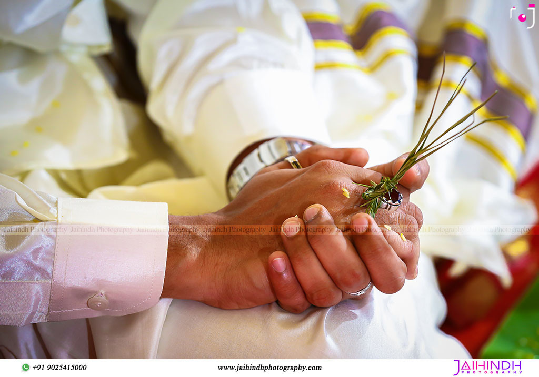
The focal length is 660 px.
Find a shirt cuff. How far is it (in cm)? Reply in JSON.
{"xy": [107, 258], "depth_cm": 45.5}
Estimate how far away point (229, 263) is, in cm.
48.1
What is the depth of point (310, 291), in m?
0.460
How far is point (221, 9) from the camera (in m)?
0.675
